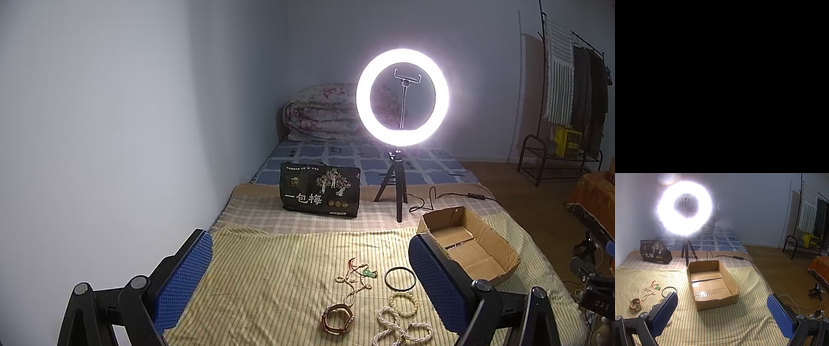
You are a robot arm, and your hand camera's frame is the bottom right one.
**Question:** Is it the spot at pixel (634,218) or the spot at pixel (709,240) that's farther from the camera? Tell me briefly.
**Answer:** The spot at pixel (709,240) is farther.

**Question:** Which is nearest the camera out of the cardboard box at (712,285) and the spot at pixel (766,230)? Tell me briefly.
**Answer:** The cardboard box at (712,285).

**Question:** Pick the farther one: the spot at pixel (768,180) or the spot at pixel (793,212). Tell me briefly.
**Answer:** The spot at pixel (793,212) lies farther out.

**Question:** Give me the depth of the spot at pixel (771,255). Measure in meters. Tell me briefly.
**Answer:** Depth: 1.75 m.

